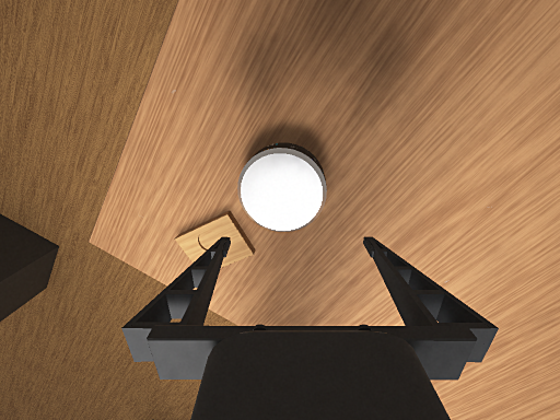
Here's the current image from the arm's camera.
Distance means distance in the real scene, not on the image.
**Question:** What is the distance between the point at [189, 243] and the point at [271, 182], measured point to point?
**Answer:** about 13.8 cm

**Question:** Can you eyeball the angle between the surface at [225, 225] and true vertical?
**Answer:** about 89 degrees

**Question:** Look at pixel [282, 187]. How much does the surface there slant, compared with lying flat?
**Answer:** about 0 degrees

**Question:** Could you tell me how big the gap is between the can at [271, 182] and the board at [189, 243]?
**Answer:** about 2.9 cm

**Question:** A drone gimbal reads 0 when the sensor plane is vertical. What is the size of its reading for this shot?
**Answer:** about 65 degrees

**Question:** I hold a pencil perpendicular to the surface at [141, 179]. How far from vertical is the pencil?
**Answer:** about 0 degrees

